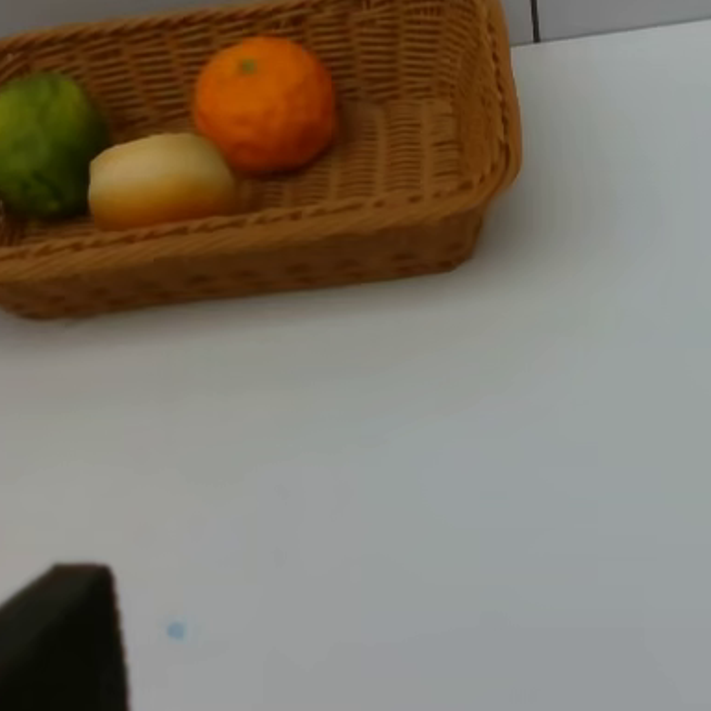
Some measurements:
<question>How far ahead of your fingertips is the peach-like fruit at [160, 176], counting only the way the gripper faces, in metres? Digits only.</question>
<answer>0.394</answer>
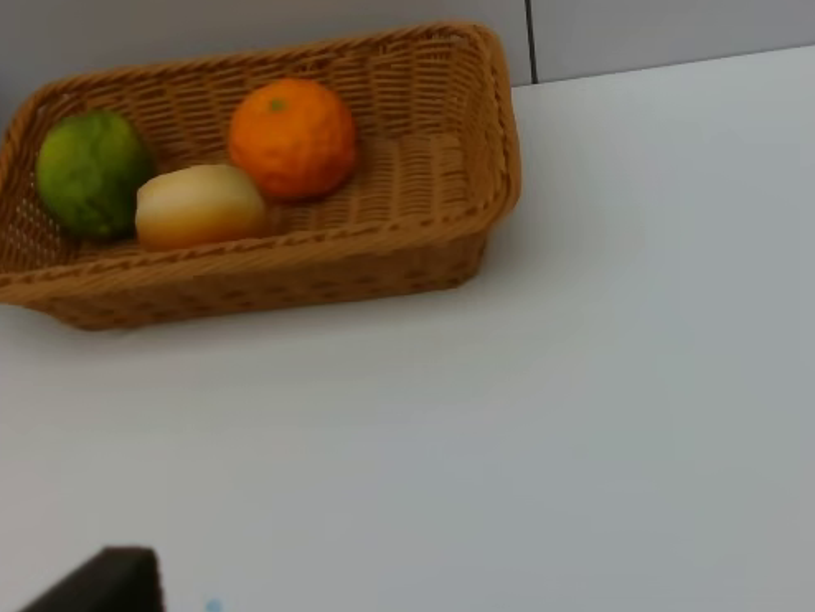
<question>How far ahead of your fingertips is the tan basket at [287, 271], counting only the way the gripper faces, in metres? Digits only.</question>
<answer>0.385</answer>
